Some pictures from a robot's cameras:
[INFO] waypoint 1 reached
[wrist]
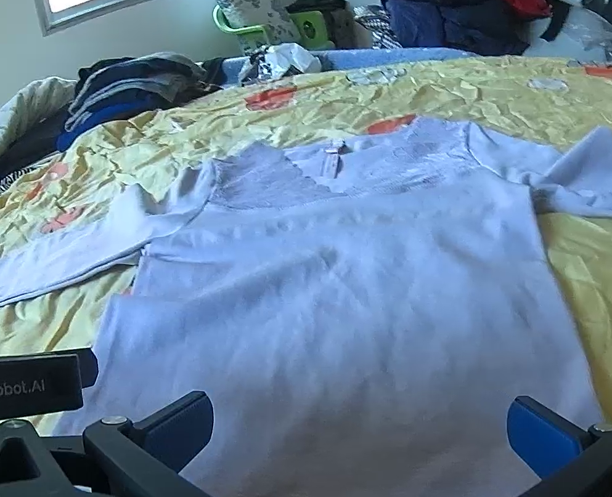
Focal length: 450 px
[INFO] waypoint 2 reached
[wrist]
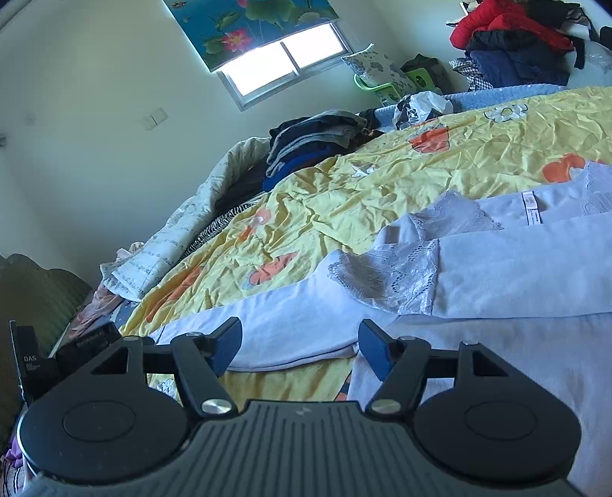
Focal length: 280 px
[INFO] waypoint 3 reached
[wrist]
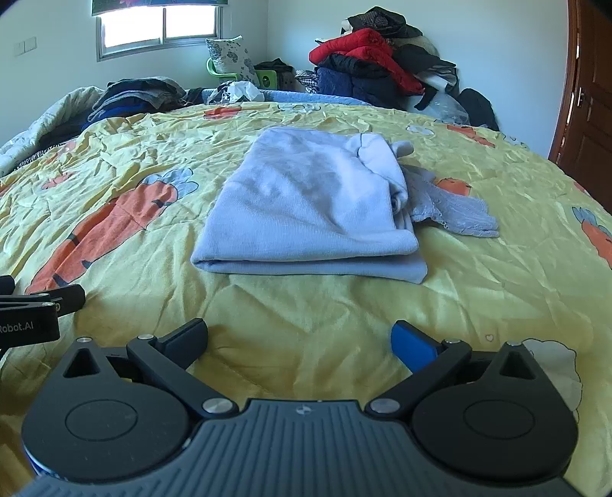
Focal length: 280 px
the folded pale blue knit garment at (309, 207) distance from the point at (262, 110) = 52.6 cm.
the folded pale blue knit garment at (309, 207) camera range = 19.5 cm.
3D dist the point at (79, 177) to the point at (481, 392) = 49.6 cm.
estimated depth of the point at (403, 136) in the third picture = 46.6 cm.
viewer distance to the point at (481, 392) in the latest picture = 5.3 cm.
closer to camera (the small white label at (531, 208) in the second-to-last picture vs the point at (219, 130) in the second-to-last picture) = The small white label at (531, 208) in the second-to-last picture.
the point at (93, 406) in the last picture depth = 4.4 cm.
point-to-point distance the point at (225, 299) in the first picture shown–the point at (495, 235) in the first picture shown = 18.2 cm.
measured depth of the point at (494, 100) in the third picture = 139.1 cm.
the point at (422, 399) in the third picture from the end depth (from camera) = 19.9 cm.
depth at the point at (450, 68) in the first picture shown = 71.9 cm.
